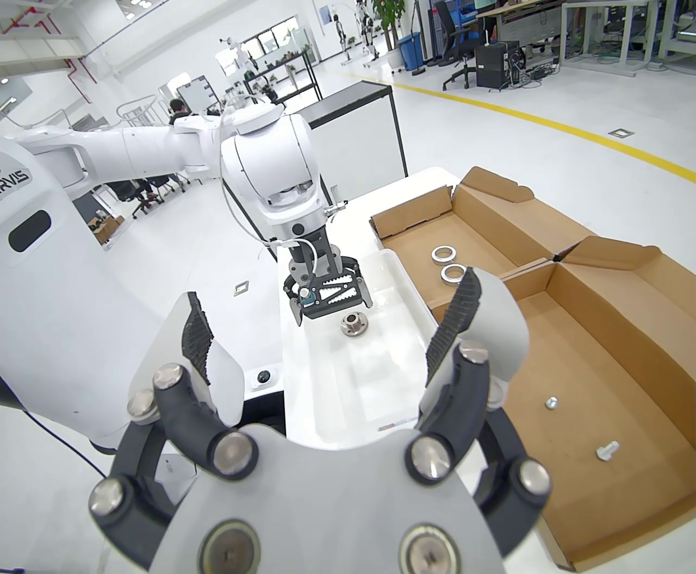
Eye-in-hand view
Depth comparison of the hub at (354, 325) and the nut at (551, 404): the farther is the hub.
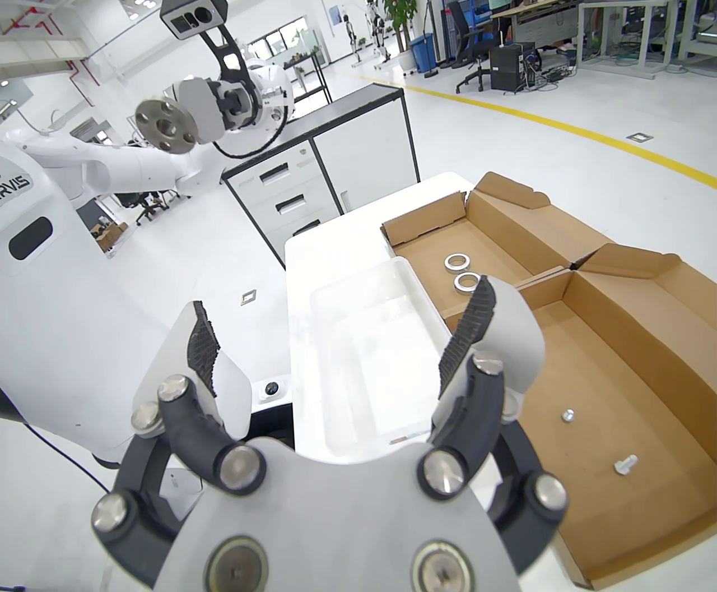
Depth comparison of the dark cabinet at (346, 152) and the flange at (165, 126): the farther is the dark cabinet.
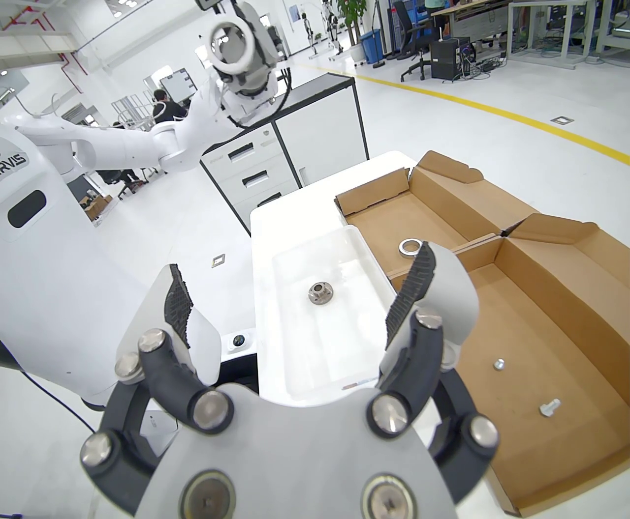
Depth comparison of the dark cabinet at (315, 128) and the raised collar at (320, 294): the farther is the dark cabinet.
